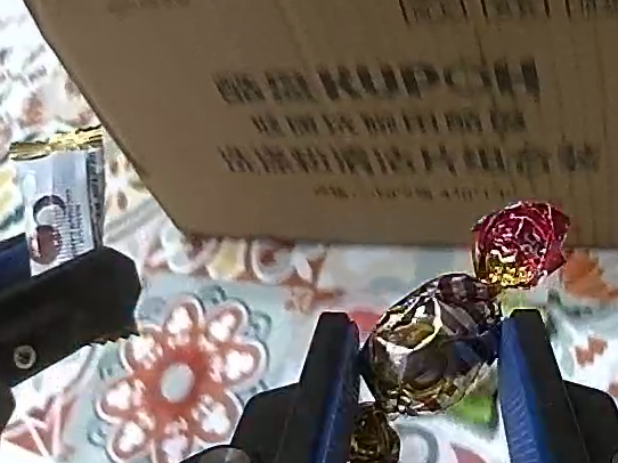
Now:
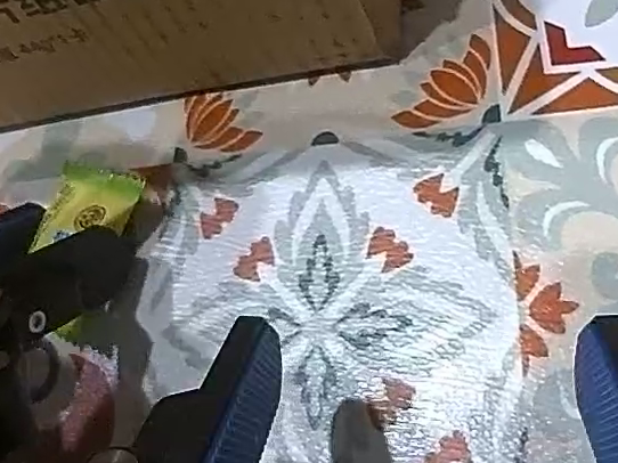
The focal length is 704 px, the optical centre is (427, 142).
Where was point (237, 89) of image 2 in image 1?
[602, 251]
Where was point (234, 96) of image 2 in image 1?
[600, 256]
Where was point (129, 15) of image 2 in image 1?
[555, 188]
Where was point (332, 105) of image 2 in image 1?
out of view
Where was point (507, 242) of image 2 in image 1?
out of view
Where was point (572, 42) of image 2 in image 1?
out of view
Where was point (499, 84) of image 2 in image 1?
out of view
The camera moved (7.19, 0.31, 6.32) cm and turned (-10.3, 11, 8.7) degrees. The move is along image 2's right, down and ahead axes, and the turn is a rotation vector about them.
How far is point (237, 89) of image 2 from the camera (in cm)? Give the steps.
Same point in image 1: (602, 251)
Lens distortion: small
With the camera's turn undone = (602, 251) rotated by (10.3, -11, -8.7) degrees = (467, 106)
Shift in x = 467 − 237 = 230 px
Pixels from centre = 467 − 427 = 40 px
Depth = (focal length × move right − pixels from centre × move ahead) ÷ shift = (704 × 7.19 − 40 × 6.32) ÷ 230 = (5061.76 − 252.8) ÷ 230 = 4808.96 ÷ 230 = 20.9 cm
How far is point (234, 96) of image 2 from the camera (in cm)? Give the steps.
Same point in image 1: (600, 256)
Lens distortion: too large to triangulate
Depth by eye ≈ 19.8 cm
